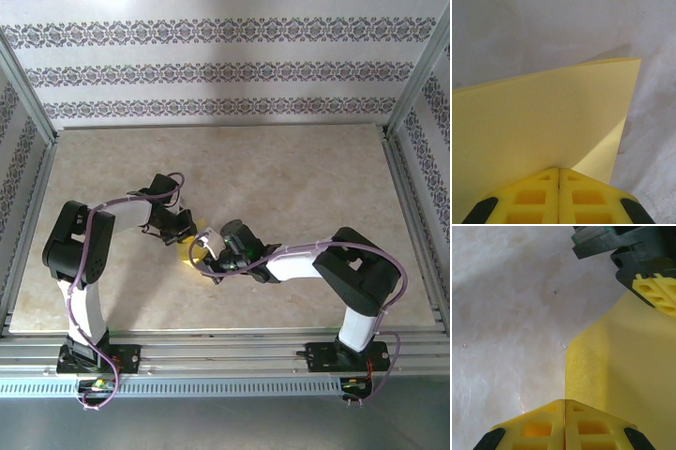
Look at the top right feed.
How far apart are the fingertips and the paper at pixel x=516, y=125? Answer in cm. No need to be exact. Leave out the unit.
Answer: 4
